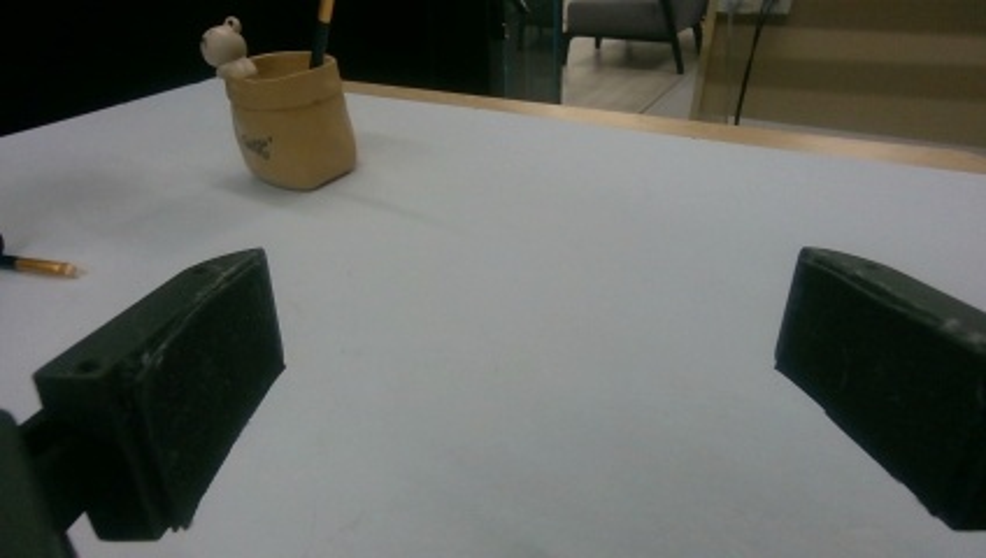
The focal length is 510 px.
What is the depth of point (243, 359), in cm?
8.0
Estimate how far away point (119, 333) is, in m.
0.063
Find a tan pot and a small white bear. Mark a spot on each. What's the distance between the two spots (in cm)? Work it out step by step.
Tan pot: pixel (291, 124), depth ~ 32.6 cm
Small white bear: pixel (224, 45), depth ~ 31.8 cm
Gap in the image plane ~ 6.3 cm
Depth gap = 32.6 - 31.8 = 0.8 cm
Straight-line distance = sqrt(gap in the image plane**2 + depth gap**2) = sqrt(6.3**2 + 0.8**2) = 6.4 cm
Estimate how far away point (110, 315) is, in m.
0.250
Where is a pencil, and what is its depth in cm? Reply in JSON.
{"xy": [319, 43], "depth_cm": 31.5}
